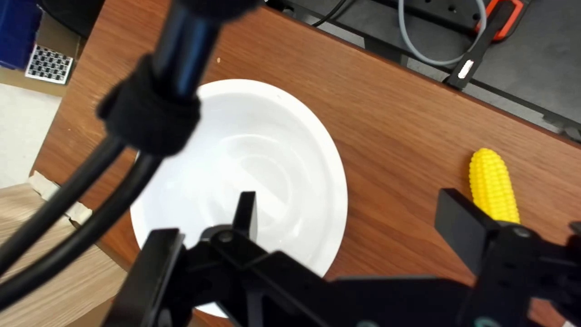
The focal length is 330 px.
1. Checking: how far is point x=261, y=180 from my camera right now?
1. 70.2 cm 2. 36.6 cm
2
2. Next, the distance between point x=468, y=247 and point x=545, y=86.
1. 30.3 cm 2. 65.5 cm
1
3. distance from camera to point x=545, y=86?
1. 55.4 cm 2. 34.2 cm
2
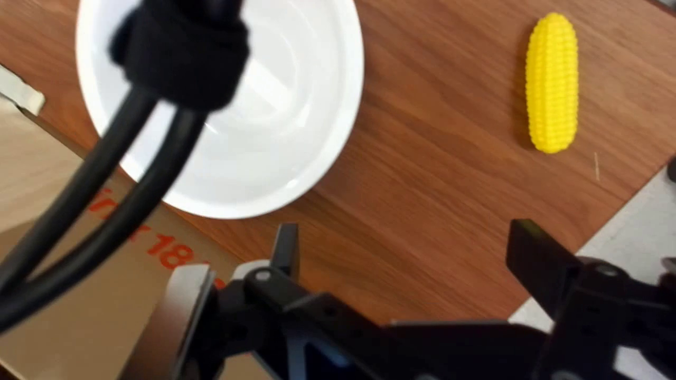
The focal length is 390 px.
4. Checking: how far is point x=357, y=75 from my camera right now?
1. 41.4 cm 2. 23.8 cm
2
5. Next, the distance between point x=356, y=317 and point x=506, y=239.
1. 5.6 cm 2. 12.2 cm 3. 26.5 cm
3
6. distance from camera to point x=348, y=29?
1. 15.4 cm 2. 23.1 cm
2
